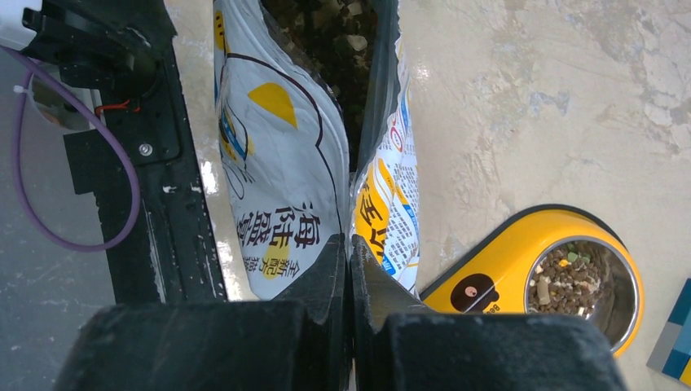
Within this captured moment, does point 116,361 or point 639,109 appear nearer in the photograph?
point 116,361

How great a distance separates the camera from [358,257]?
115mm

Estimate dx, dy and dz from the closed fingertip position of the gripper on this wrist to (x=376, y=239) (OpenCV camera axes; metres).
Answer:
(0.013, -0.008, 0.017)

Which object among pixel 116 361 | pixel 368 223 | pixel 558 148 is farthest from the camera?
pixel 558 148

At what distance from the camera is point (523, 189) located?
43.8cm

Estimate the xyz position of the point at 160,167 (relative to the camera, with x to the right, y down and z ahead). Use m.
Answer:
(-0.212, -0.037, 0.389)

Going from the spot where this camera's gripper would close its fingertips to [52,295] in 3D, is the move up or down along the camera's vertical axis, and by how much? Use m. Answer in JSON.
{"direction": "down", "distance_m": 0.073}

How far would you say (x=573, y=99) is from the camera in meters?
0.452

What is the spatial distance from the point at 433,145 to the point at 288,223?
286mm

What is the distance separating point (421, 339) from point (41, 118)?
0.494m

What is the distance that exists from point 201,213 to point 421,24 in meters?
0.346

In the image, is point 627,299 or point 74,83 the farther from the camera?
point 627,299

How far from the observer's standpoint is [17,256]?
36.6cm

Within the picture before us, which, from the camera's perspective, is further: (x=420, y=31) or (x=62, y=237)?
(x=420, y=31)

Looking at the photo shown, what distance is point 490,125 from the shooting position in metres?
0.437

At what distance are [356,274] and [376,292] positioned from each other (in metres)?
0.014

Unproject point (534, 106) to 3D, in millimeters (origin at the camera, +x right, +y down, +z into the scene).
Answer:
(232, -120, 445)

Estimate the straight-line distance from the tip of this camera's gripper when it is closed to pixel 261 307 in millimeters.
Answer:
115

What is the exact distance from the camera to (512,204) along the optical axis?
43.5 cm

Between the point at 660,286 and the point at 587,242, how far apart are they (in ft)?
0.508

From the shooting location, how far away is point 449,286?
40.5 cm

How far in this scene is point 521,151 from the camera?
1.443ft

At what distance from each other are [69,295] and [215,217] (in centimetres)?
16.8

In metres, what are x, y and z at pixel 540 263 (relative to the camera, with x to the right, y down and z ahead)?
(0.219, 0.073, 0.409)

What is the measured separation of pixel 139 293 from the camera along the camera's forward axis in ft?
1.234

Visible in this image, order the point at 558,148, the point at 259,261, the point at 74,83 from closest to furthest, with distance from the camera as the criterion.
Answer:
1. the point at 259,261
2. the point at 74,83
3. the point at 558,148

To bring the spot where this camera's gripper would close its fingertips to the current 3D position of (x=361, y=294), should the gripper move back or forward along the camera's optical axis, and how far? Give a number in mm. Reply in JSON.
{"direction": "back", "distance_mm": 63}
